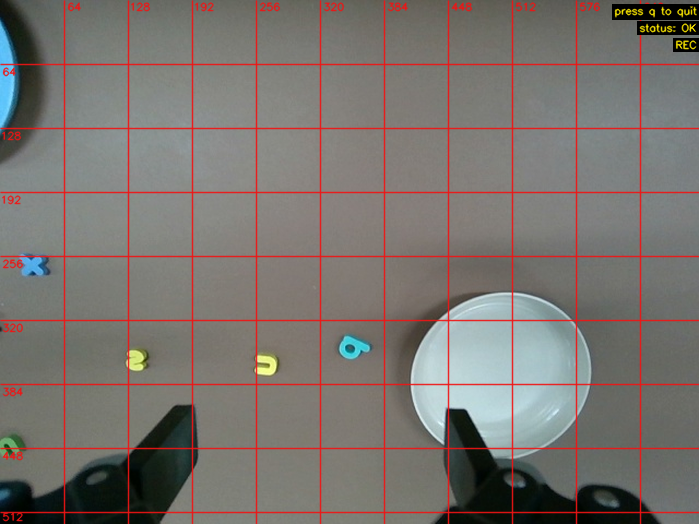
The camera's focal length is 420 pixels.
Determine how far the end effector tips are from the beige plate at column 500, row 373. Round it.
15 inches from the fingertips.

